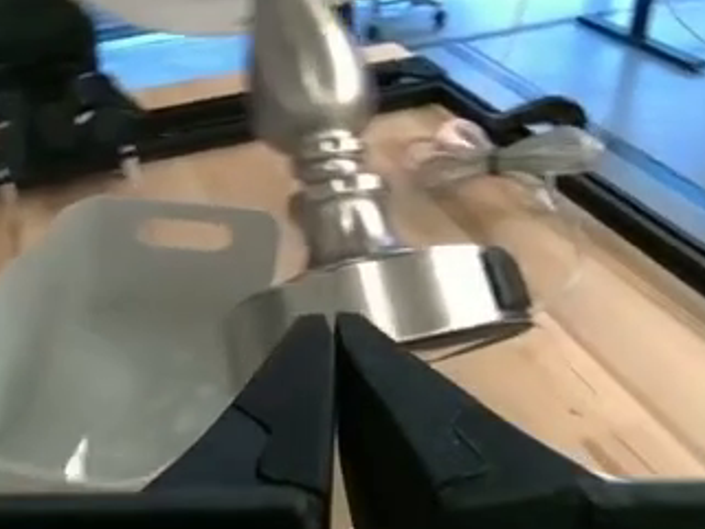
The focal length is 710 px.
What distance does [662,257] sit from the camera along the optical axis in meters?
0.498

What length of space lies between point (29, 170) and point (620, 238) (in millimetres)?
469

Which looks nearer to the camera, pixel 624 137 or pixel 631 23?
pixel 624 137

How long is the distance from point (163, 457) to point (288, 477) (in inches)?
12.84

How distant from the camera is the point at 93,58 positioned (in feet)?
1.935

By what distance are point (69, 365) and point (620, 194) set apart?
1.332 feet

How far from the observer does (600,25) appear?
3.519m

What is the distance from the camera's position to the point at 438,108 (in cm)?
69.6

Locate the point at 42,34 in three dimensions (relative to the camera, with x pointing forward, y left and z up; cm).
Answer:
(53.3, 24.7, 18.4)

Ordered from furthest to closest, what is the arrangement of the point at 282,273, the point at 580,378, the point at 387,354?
the point at 282,273 > the point at 580,378 > the point at 387,354

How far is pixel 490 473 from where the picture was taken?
63 mm

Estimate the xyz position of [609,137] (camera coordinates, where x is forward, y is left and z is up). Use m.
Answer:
(2.649, -0.914, 0.462)

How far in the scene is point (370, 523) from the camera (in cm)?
8.4

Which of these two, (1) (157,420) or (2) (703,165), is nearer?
(1) (157,420)

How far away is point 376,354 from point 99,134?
561mm

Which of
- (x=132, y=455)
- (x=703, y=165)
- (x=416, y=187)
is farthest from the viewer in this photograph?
(x=703, y=165)

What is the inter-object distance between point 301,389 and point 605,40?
370.2cm

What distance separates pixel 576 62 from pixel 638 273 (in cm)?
297.6

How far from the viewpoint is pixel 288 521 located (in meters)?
0.035

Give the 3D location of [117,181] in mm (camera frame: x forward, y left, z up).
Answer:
(594, 203, 72)

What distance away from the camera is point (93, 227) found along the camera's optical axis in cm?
42.5

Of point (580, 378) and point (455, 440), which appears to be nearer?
point (455, 440)

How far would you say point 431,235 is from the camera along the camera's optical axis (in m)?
0.527
